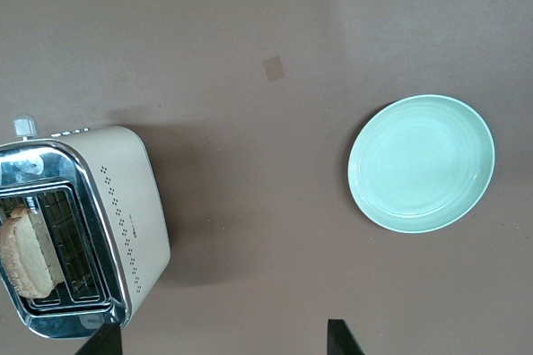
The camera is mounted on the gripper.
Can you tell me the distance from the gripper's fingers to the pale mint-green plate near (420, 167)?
The pale mint-green plate near (420, 167) sits 442 mm from the gripper's fingertips.
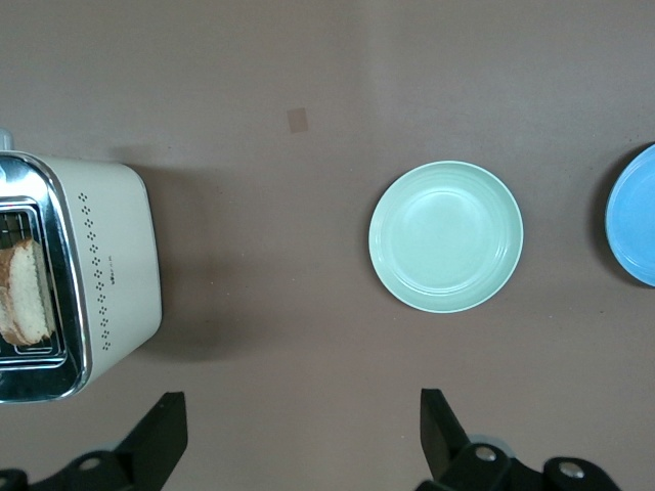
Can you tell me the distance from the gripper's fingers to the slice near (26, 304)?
The slice near (26, 304) sits 328 mm from the gripper's fingertips.
